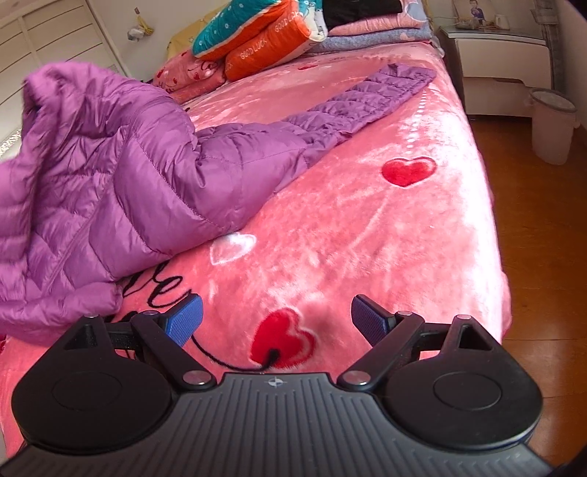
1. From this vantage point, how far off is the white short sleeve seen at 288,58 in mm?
no white short sleeve in this image
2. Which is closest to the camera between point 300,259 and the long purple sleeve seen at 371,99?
point 300,259
